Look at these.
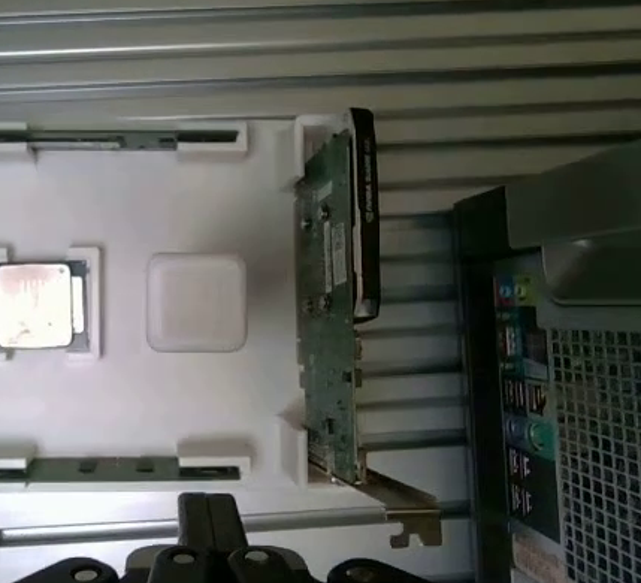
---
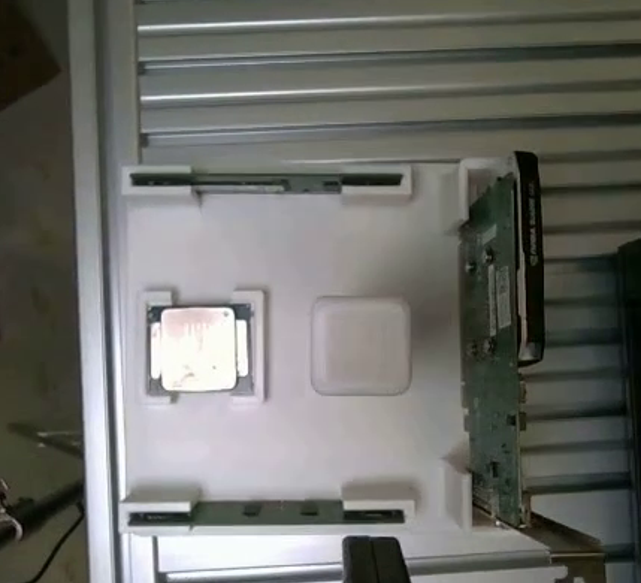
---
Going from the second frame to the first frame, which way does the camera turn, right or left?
Right
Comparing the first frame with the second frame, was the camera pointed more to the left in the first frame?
No
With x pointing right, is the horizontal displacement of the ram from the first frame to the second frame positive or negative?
Positive
